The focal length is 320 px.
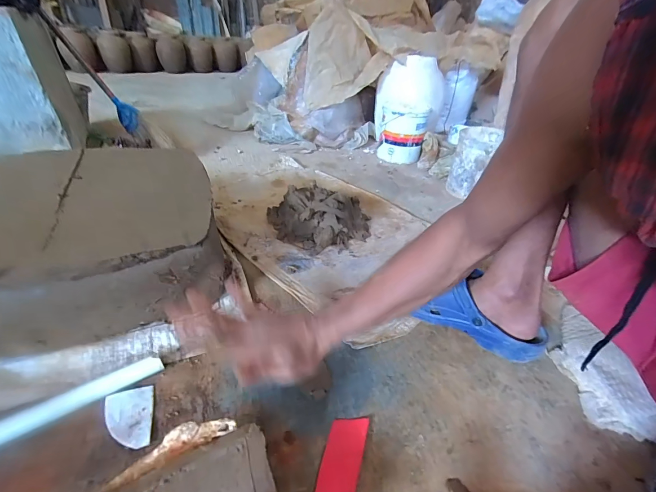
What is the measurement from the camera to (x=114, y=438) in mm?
372

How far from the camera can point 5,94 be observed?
0.753 m

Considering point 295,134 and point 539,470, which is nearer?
point 539,470

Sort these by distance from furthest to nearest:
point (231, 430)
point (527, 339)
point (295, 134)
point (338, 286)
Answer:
1. point (295, 134)
2. point (338, 286)
3. point (527, 339)
4. point (231, 430)

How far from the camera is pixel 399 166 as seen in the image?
3.772 feet

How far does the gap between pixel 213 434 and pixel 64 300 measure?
27.3cm

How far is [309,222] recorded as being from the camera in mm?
695

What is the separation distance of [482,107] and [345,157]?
2.617 ft

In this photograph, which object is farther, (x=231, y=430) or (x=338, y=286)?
(x=338, y=286)

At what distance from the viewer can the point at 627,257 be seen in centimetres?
37.5

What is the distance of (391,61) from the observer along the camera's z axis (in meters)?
1.202

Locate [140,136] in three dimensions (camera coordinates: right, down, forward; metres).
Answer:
(-0.693, -0.403, 1.169)

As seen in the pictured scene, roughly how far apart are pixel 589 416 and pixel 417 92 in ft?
3.740

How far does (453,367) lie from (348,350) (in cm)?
16.4

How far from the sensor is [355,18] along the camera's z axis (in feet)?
3.866

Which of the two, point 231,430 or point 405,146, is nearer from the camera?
point 231,430

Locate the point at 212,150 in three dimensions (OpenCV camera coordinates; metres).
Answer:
(-0.425, -0.351, 1.166)

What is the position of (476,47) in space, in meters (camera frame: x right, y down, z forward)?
(0.612, -0.817, 1.303)

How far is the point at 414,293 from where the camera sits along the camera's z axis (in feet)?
1.314

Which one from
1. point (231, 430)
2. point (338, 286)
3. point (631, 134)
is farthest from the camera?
point (338, 286)

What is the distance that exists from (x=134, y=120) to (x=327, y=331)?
43.01 inches

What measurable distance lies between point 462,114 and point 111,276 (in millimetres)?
1576

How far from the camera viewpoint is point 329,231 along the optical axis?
0.693m
